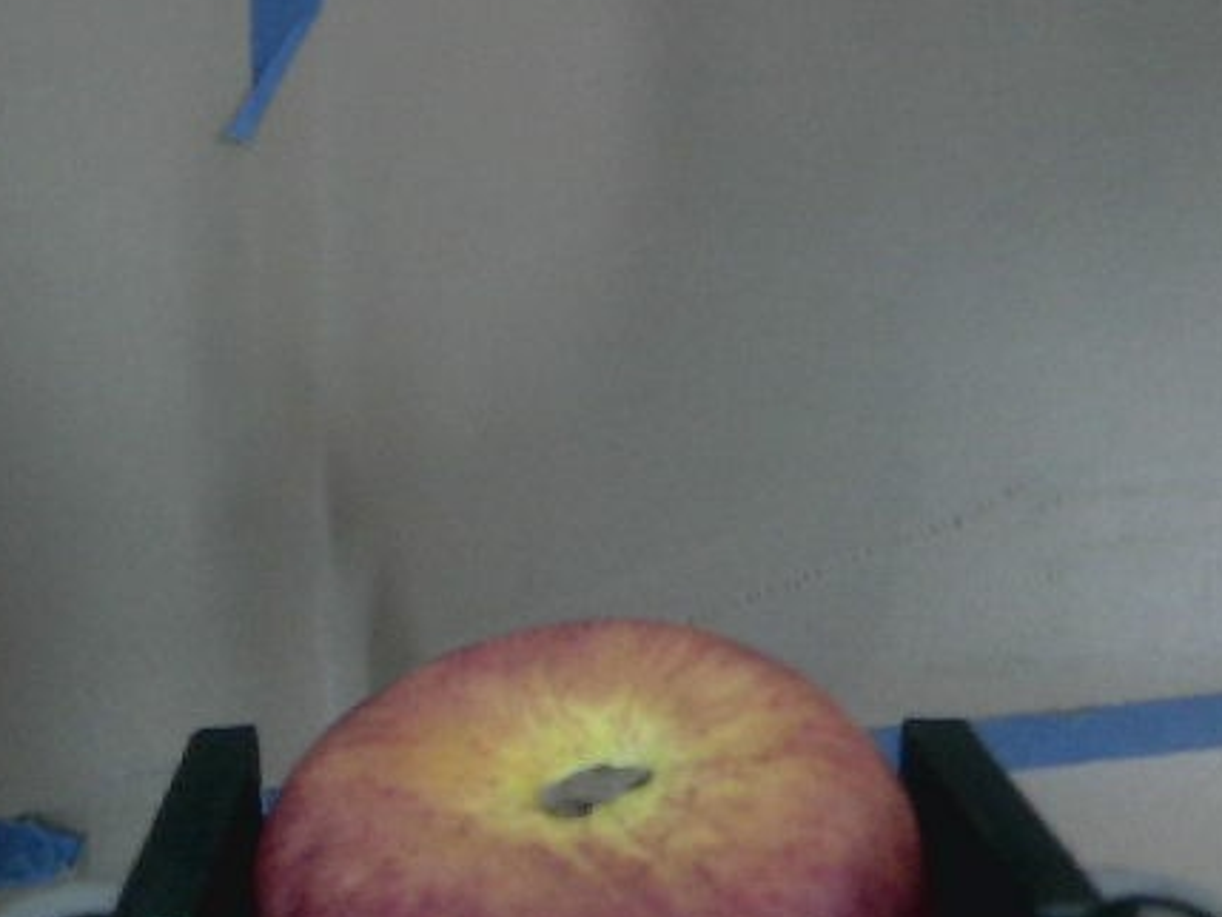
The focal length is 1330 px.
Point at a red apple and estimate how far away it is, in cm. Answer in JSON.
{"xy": [599, 795], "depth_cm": 13.2}
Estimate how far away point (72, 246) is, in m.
0.188
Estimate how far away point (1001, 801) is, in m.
0.128
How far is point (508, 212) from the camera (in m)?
0.200
